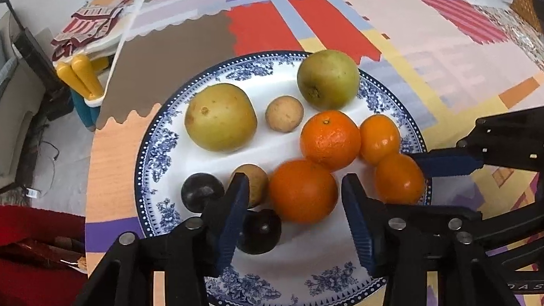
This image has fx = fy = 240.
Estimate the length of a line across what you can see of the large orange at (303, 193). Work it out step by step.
Physical span ≈ 3.6 cm
Opposite edges: (303, 158), (303, 224)
Span in the image = 224 - 158 = 66 px
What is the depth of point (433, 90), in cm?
22.3
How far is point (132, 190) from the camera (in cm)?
14.5
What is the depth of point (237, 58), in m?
0.22
